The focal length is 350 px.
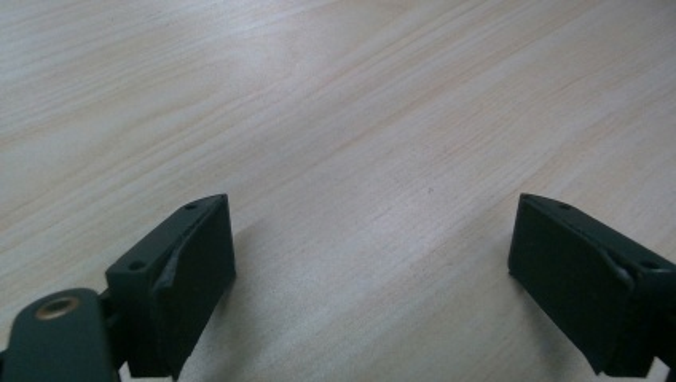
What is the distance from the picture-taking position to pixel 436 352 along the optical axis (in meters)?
0.091

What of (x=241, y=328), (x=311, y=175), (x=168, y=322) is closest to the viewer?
(x=168, y=322)

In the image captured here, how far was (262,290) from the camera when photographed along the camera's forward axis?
9.9 cm

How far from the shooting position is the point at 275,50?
14.5 centimetres

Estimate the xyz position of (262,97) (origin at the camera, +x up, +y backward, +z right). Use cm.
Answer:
(3.6, -13.3, -2.9)

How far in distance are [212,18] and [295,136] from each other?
0.255 feet

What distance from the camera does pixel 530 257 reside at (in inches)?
3.25

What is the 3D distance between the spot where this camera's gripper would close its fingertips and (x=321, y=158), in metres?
0.025

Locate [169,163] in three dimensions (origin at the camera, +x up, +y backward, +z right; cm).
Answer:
(1.0, -11.9, -5.8)

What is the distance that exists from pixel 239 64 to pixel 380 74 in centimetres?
5.7

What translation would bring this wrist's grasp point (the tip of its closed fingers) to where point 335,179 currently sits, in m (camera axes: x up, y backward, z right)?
(0.012, -0.002, -0.010)

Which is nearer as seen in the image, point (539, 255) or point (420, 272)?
point (539, 255)

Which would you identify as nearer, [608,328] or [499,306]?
[608,328]

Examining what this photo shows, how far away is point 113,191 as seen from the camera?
11.4 centimetres

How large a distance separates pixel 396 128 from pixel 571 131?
6.4 cm

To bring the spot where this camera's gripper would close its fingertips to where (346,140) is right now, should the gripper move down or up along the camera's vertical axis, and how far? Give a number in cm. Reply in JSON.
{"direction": "up", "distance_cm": 2.5}

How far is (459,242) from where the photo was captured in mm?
105

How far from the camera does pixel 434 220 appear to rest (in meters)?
0.109

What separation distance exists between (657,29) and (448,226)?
0.465 ft

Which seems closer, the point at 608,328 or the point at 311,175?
the point at 608,328

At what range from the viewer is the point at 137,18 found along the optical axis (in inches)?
6.11

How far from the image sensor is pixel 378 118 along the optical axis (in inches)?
5.05

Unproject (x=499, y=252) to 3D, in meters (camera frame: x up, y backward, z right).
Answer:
(-0.018, -0.104, 0.049)

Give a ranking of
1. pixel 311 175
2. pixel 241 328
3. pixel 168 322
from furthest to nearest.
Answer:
pixel 311 175
pixel 241 328
pixel 168 322

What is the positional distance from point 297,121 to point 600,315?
10.2 cm

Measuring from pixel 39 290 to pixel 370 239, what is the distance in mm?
97

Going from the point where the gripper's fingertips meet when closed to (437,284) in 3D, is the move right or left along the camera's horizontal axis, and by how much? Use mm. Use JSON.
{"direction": "right", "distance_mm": 19}
